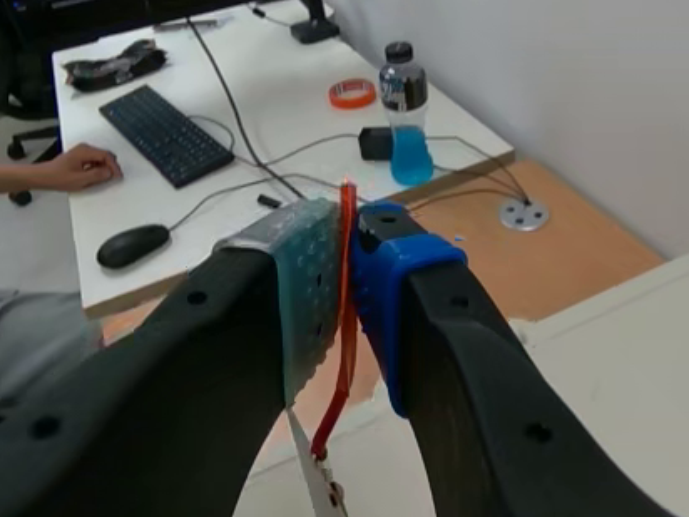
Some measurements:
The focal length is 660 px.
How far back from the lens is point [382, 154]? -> Roughly 42.7 in.
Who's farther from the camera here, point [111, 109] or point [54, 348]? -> Point [111, 109] is farther.
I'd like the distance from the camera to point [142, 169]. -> About 47.2 in from the camera.
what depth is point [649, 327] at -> It's 19.1 in away.
